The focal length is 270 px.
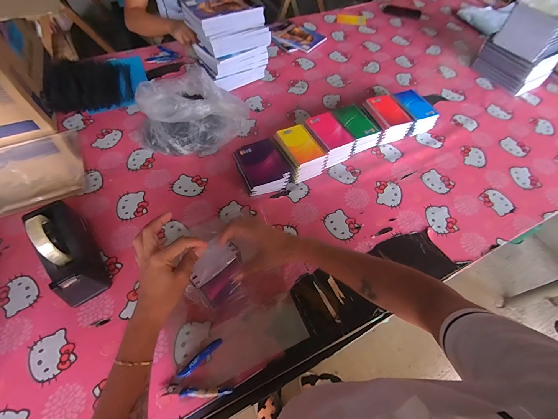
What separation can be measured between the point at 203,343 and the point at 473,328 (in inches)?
17.31

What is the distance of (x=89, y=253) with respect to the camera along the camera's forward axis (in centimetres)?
57.7

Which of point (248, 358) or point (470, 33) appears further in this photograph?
point (470, 33)

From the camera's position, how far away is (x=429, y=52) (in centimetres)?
115.8

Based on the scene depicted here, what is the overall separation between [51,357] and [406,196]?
85.1cm

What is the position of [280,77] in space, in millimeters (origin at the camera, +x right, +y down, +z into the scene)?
(6, -489, 1011)

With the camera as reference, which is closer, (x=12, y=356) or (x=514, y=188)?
(x=12, y=356)

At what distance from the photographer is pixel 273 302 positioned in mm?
564

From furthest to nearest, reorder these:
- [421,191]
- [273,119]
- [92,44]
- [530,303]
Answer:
[92,44] > [530,303] > [273,119] > [421,191]

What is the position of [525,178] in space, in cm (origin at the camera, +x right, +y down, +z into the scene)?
(72.3, -8.9, 79.8)

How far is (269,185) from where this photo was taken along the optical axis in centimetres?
71.7

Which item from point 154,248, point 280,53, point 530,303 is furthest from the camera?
point 530,303

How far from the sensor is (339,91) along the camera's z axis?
971mm

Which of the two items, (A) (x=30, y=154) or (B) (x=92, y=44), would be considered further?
(B) (x=92, y=44)

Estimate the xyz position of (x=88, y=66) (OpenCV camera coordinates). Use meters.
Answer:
(-0.652, -0.488, 0.930)

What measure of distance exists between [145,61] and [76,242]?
2.639 feet

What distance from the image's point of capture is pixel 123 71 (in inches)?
38.46

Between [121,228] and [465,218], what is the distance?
860mm

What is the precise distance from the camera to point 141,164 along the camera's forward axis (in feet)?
2.498

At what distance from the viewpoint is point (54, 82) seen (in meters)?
0.864

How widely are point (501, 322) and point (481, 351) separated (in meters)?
0.042

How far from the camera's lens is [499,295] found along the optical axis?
1.597 meters

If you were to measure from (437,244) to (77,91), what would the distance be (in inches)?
44.74
